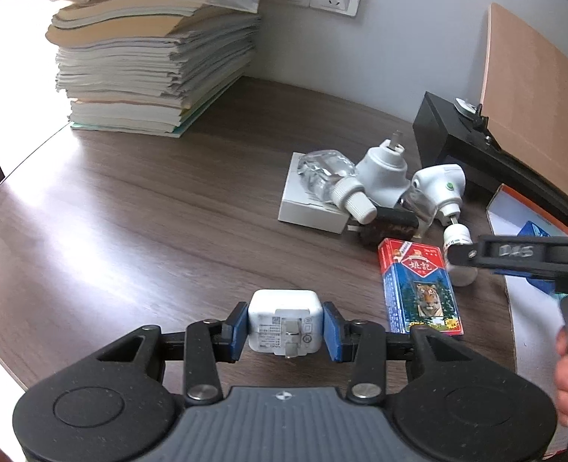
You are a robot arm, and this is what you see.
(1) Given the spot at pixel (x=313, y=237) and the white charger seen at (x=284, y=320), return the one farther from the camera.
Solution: Probably the spot at pixel (x=313, y=237).
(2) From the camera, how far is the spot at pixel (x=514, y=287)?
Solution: Depth: 0.232 m.
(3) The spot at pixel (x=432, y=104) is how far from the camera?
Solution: The camera is 0.357 m from the spot at pixel (x=432, y=104).
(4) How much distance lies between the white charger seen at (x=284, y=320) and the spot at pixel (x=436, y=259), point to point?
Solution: Straight line: 0.160 m.
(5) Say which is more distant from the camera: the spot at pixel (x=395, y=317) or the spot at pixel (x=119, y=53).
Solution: The farther one is the spot at pixel (x=119, y=53).
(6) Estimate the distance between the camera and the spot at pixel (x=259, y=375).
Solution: I'd say 0.158 m.
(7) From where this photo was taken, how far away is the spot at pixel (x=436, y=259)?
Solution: That's 0.217 m.
